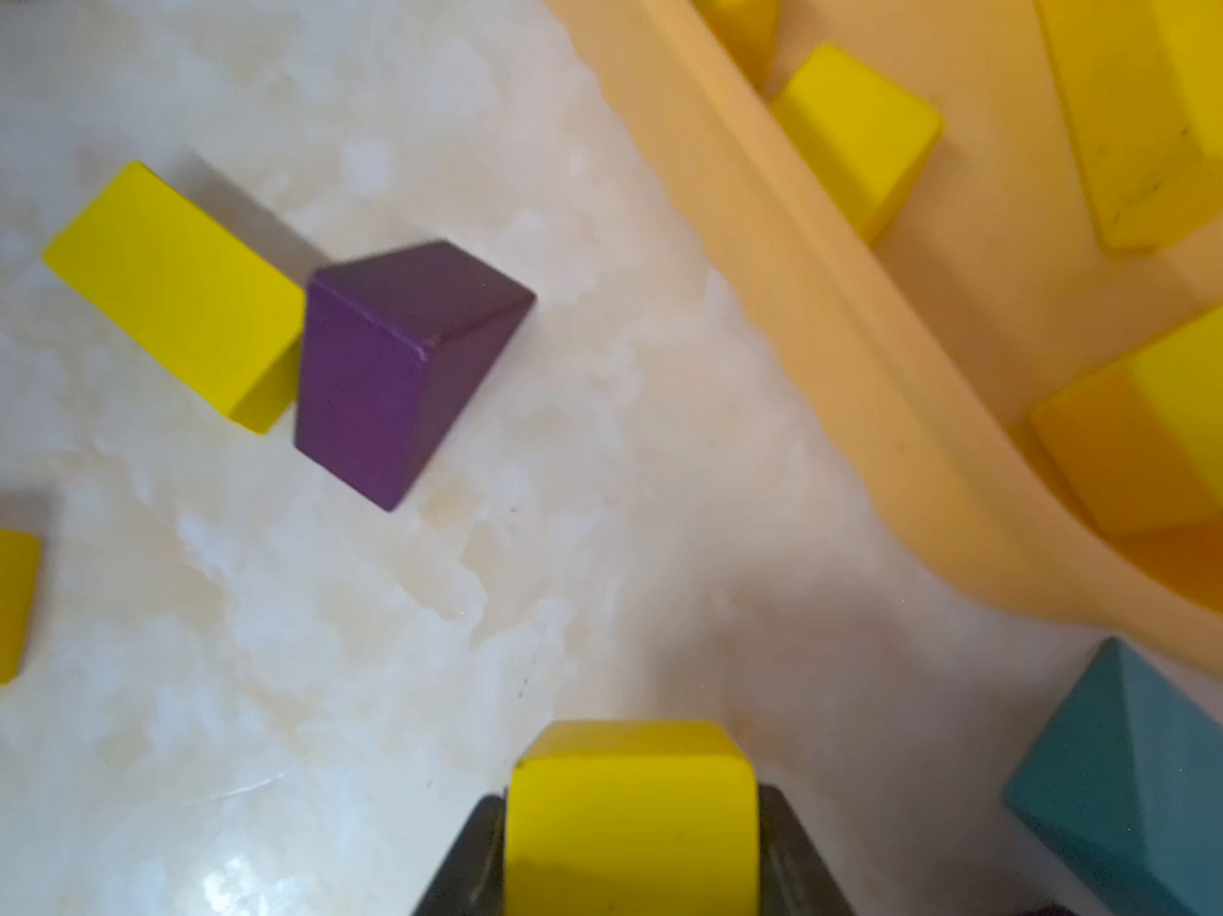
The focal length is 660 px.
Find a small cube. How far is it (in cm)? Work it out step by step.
Location: (861, 128)
Endpoints: (787, 84), (913, 185)
Apparent size = sqrt((913 - 787)^2 + (185 - 84)^2) = 161 px
Actual size: about 3.1 cm
Distance = focal length * actual size / apparent size = 660 * 3.1 / 161 = 12.7 cm
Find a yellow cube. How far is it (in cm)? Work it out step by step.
Location: (632, 803)
Endpoints: (504, 891), (757, 891)
Apparent size = 757 - 504 = 253 px
Actual size: about 3.0 cm
Distance = focal length * actual size / apparent size = 660 * 3.0 / 253 = 7.8 cm
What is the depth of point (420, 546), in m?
0.144
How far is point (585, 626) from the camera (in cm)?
13.9
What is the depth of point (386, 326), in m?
0.124
